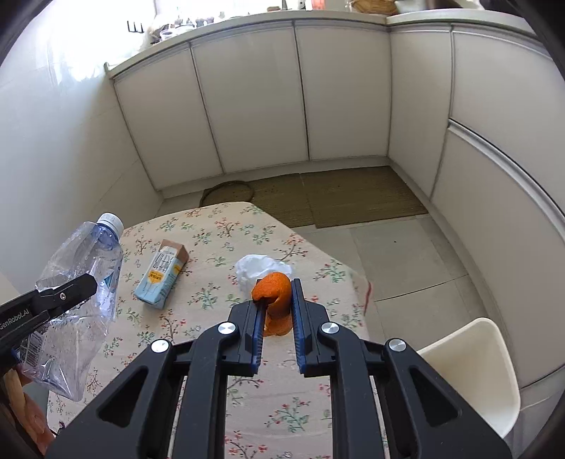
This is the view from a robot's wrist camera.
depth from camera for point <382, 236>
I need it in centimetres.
Roughly 68.7 centimetres from the viewpoint.
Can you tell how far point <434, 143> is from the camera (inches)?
It's about 21.5 inches away.
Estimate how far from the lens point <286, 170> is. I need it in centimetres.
100.3 centimetres, roughly.
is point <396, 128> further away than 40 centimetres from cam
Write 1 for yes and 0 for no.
1
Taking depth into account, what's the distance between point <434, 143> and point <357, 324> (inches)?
They're about 26.2 inches apart.
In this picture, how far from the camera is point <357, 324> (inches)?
It's 10.0 inches away.
